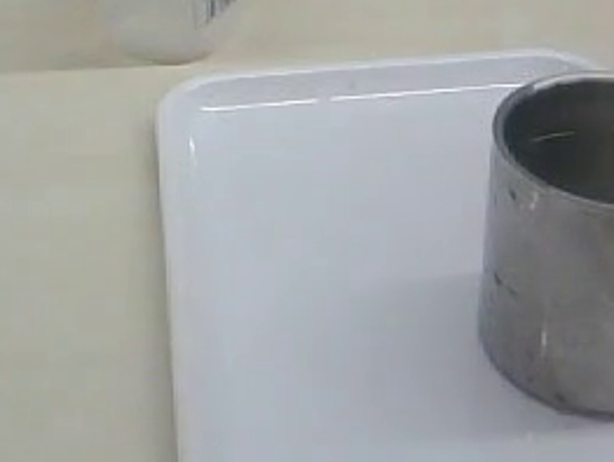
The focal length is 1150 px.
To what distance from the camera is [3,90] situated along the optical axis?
1.665ft

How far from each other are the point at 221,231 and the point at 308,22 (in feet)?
0.542

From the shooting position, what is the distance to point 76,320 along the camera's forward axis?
39.3 cm

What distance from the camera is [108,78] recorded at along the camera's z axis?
1.693 ft

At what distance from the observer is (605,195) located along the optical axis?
384 mm

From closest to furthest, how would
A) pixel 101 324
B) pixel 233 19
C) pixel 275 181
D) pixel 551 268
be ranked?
pixel 551 268 → pixel 101 324 → pixel 275 181 → pixel 233 19

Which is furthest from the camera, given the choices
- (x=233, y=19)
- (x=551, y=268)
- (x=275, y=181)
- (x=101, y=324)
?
(x=233, y=19)

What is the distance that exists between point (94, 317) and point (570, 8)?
29.7 centimetres

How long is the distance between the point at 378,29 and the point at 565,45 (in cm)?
8.6

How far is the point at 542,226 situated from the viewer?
33.5cm

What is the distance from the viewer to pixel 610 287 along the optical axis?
1.102 feet

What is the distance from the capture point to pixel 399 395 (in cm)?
36.7

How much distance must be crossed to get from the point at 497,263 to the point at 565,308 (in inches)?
1.03

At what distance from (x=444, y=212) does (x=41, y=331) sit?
0.154 m

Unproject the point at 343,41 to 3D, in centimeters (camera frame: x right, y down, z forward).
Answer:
(1.7, -9.0, 54.2)

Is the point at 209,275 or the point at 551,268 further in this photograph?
the point at 209,275

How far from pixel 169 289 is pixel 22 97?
15.5 cm

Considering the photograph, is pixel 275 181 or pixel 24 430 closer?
pixel 24 430

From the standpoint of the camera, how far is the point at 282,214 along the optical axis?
1.433ft

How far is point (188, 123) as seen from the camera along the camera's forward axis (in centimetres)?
47.9

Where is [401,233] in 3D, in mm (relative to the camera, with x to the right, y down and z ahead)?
(35, 1, 428)

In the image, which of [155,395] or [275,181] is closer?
[155,395]

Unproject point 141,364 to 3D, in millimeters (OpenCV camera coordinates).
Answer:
(-54, 43, 378)
